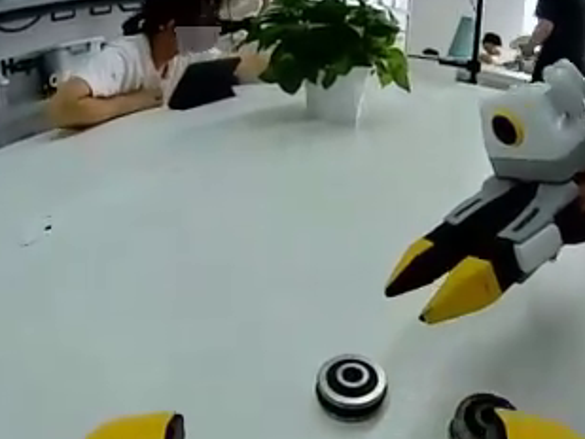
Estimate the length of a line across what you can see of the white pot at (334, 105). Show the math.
True span ≈ 12.6 cm
Edges: (306, 84), (362, 98)
Span in the image = √((362 - 306)² + (98 - 84)²) = 58 px
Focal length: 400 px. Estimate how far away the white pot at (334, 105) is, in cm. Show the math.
Depth = focal length · true span / span in the image = 400 · 12.6 / 58 = 86.9 cm
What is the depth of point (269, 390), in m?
0.241
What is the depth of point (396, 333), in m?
0.297
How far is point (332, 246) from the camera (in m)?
0.404
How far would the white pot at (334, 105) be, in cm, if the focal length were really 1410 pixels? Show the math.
Depth = focal length · true span / span in the image = 1410 · 12.6 / 58 = 306.3 cm
